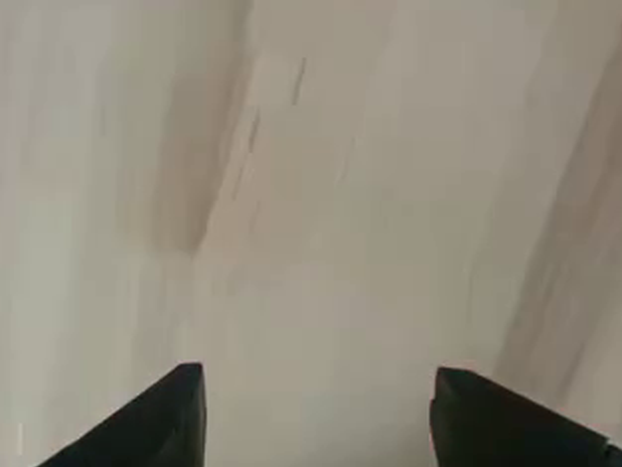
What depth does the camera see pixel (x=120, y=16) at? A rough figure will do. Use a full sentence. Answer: From the lens, pixel (x=120, y=16) is about 8 inches away.
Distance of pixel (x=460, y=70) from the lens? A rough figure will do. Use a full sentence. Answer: The range from the camera to pixel (x=460, y=70) is 8 inches.
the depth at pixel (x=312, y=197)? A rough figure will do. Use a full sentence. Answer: Pixel (x=312, y=197) sits 9 inches from the camera.
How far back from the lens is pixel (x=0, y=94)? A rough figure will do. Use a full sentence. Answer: Pixel (x=0, y=94) sits 8 inches from the camera.
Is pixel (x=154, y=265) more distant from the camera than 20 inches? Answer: nope
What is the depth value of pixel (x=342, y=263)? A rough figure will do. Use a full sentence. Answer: The camera is separated from pixel (x=342, y=263) by 9 inches.
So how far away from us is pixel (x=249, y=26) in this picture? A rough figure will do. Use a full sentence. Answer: Pixel (x=249, y=26) has a depth from the camera of 8 inches.
